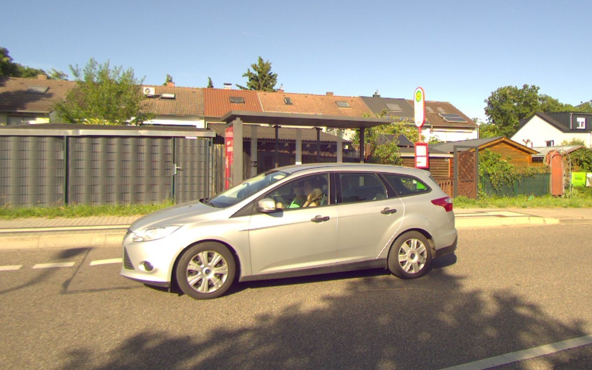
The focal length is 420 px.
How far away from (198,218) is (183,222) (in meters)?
0.17

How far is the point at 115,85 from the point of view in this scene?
875 inches

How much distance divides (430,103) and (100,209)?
37386 millimetres

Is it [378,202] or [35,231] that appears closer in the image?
[378,202]

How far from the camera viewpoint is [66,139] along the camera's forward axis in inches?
416

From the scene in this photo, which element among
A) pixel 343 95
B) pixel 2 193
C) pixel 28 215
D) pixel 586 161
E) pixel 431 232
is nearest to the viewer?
pixel 431 232

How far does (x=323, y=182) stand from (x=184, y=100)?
30.9m

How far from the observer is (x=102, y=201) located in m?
10.7

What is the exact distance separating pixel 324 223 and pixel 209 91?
3356 cm

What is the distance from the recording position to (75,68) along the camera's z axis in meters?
22.2

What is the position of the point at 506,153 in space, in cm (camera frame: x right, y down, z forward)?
(865, -125, 1681)

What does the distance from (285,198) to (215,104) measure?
102 feet

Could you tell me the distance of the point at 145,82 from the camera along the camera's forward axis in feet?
112

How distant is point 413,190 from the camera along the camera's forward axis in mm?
5580

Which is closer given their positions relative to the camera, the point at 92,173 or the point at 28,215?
the point at 28,215

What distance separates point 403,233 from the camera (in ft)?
18.1

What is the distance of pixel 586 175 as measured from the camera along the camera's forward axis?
1802cm

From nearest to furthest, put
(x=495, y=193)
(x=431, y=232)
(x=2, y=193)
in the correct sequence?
(x=431, y=232), (x=2, y=193), (x=495, y=193)

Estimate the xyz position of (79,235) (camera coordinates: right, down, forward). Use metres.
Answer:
(-3.69, 0.82, 7.47)

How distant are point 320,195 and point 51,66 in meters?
74.7

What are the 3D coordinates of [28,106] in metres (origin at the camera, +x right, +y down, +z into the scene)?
(-17.65, -5.04, 28.70)

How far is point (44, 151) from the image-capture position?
1038 centimetres

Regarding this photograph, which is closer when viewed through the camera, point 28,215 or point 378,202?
point 378,202
